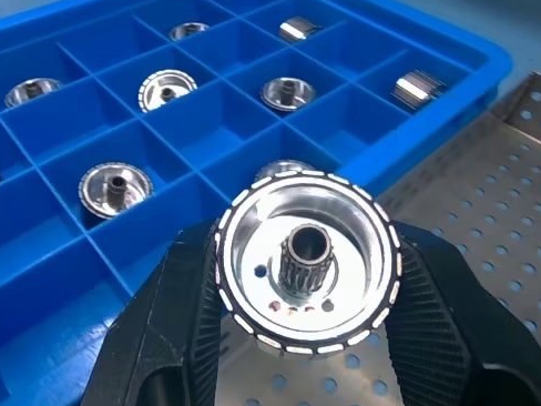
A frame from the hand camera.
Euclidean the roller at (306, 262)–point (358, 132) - 22.3 cm
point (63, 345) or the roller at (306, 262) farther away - point (63, 345)
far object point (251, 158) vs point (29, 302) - point (251, 158)
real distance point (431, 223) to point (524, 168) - 8.8 cm
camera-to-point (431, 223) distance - 26.2 cm
